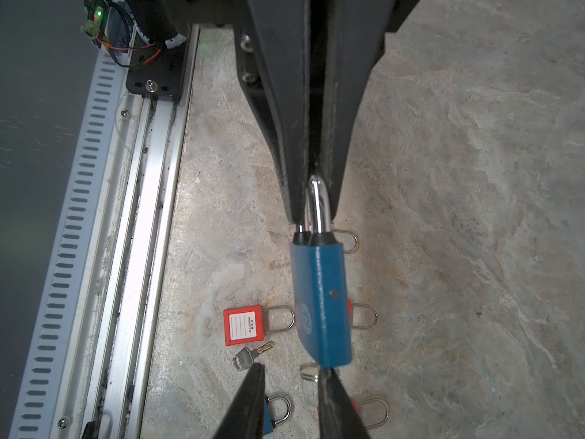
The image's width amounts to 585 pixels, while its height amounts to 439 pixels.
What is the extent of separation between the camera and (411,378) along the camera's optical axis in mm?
318

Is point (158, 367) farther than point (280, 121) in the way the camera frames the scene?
Yes

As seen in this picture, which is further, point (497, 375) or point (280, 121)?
point (497, 375)

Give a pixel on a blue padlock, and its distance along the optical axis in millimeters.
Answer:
[321,304], 79 millimeters

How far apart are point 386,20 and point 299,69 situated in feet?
0.093

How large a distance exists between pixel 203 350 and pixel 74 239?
0.204m

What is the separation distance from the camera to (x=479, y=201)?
1.284 ft

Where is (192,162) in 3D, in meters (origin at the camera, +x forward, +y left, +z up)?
(0.343, 0.140, 0.072)

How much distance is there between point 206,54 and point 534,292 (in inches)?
23.28

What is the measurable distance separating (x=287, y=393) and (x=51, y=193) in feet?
1.239

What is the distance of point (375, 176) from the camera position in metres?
0.376

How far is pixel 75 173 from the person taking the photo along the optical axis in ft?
1.030

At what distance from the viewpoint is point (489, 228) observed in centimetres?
38.4

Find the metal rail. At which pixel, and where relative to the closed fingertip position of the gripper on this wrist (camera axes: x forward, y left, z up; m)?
(144, 190), offset (0.233, 0.192, 0.091)

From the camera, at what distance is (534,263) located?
0.381 meters

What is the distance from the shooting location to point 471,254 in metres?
0.370

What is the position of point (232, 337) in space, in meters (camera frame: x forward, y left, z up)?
(0.281, 0.071, -0.130)

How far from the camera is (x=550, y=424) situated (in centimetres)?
33.0

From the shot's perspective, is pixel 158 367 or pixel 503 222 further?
pixel 503 222
